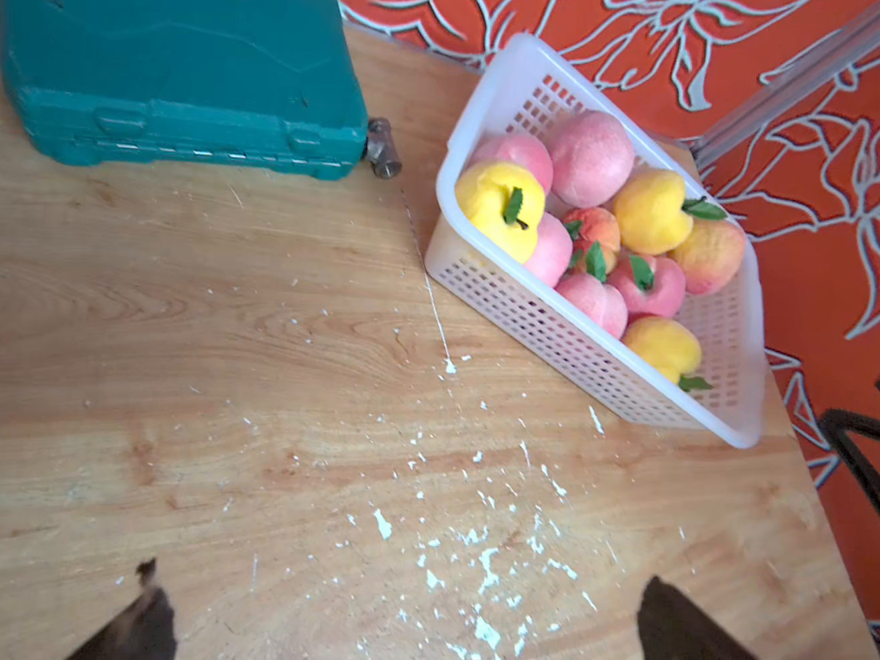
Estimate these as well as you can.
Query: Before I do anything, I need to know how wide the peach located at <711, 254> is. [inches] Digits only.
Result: 2.3
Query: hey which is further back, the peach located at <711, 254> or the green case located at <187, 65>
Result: peach
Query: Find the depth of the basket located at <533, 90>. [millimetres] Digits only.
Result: 432
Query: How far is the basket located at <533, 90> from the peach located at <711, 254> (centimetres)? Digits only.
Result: 23.2
